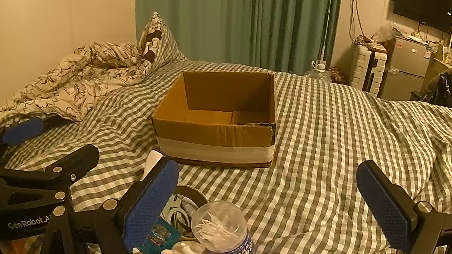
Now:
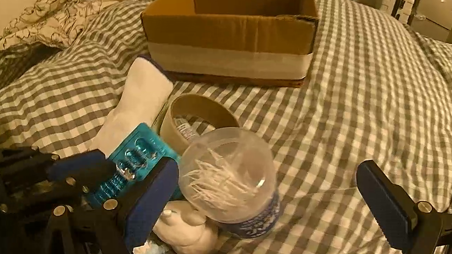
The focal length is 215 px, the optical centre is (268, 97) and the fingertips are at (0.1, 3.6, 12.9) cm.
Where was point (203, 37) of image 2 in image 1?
[197, 137]
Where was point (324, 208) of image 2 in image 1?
[282, 246]
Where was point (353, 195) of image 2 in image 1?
[302, 238]
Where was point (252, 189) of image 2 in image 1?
[233, 234]
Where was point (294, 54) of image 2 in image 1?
[261, 147]
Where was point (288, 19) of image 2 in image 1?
[254, 126]
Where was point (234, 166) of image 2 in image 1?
[223, 223]
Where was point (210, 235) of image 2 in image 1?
out of view
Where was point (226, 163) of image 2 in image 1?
[218, 220]
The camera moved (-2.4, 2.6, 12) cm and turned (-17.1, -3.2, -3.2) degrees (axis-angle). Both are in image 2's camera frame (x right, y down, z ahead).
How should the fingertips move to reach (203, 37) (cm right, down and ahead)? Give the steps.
Same point in image 1: (197, 137)
Lens distortion: too large to triangulate
Depth by eye: about 23.5 cm
Right of the camera: about -7.6 cm
Down from the camera: about -7.0 cm
From the fingertips = (right, down, depth) - fingertips = (-7.6, -7.0, 23.5) - (0.1, 3.6, 12.9) = (-7.7, -10.6, 10.6) cm
Would the fingertips close on that exact spot? no
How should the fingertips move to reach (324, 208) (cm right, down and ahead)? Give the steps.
Same point in image 1: (282, 246)
Lens distortion: too large to triangulate
Depth by eye: about 16.5 cm
Right of the camera: about 4.9 cm
Down from the camera: about 9.7 cm
From the fingertips = (right, down, depth) - fingertips = (4.9, 9.7, 16.5) - (0.1, 3.6, 12.9) = (4.8, 6.1, 3.6) cm
Would the fingertips close on that exact spot? no
